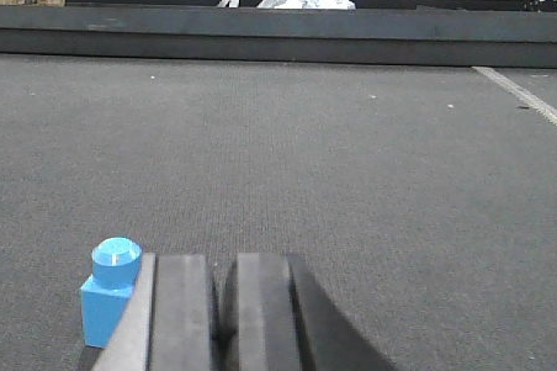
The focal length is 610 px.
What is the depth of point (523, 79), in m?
0.855
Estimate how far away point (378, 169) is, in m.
0.567
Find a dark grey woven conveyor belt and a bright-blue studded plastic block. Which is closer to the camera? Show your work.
Dark grey woven conveyor belt: at (381, 168), depth: about 57.0 cm
Bright-blue studded plastic block: at (110, 291), depth: about 32.5 cm
Compare the depths: 32.5 < 57.0
Closer: bright-blue studded plastic block
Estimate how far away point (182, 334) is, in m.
0.088
